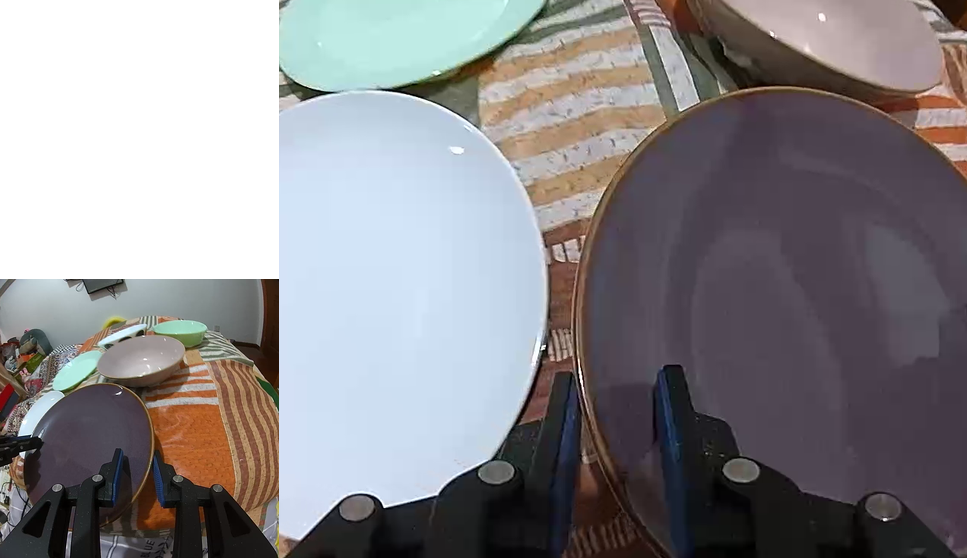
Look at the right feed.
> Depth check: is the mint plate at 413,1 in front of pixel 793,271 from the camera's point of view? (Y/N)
N
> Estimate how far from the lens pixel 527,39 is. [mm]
Depth: 222 mm.
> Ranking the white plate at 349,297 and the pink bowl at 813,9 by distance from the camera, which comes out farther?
I think the pink bowl.
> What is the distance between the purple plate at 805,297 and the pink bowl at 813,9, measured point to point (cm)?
Straight line: 20.3 cm.
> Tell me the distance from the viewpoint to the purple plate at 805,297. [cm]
I'd say 15.5 cm.
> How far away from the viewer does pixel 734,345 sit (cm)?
Somewhere near 14.2 cm.
